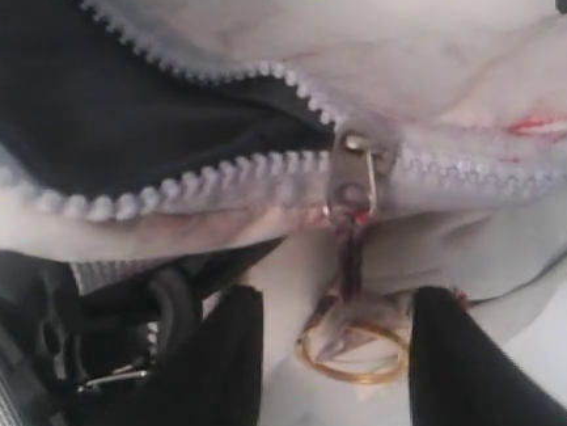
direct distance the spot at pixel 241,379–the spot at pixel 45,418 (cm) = 7.8
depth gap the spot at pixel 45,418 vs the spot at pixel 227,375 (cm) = 7.0
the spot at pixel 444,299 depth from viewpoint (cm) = 11.1
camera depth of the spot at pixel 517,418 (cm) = 7.7
